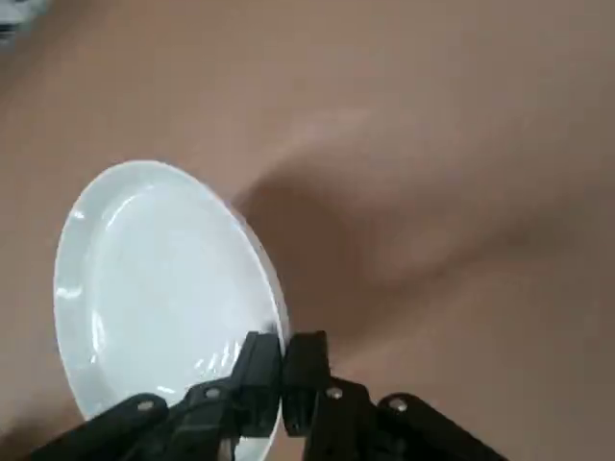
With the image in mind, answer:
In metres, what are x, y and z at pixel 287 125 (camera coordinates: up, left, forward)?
(0.099, 0.021, 0.338)

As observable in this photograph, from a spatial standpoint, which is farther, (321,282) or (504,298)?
(321,282)

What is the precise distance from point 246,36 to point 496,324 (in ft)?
1.093

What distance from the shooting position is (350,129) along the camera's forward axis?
324mm

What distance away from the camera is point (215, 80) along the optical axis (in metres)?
0.350

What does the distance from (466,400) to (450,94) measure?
0.262 metres

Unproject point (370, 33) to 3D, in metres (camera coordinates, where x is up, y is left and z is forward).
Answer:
(0.167, -0.050, 0.306)

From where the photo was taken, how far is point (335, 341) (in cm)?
35.2

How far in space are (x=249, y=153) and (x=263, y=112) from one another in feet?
0.129

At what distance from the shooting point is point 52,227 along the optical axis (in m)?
0.431

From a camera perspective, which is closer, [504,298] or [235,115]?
[504,298]

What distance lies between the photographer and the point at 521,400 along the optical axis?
30.8 cm

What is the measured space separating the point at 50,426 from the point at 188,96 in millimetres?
466

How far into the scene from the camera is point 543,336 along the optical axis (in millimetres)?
294

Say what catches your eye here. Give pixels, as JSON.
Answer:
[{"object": "white-gray plate", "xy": [159, 289]}]

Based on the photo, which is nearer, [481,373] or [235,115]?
[481,373]

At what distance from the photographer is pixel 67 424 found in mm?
478

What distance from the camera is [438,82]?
0.983 feet
